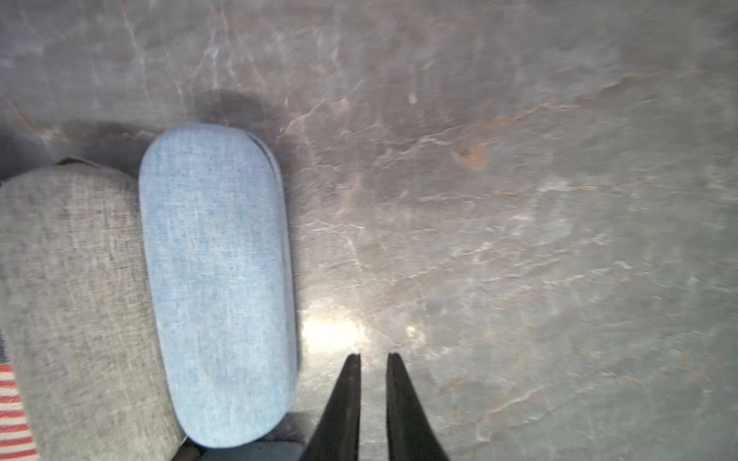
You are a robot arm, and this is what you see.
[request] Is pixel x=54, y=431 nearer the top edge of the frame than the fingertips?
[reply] No.
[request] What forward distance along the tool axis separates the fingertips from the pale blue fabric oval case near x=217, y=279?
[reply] About 1.4 inches.
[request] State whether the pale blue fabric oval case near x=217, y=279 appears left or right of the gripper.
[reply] The pale blue fabric oval case near x=217, y=279? left.
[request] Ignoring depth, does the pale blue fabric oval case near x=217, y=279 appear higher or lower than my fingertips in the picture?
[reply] The pale blue fabric oval case near x=217, y=279 is higher in the picture.
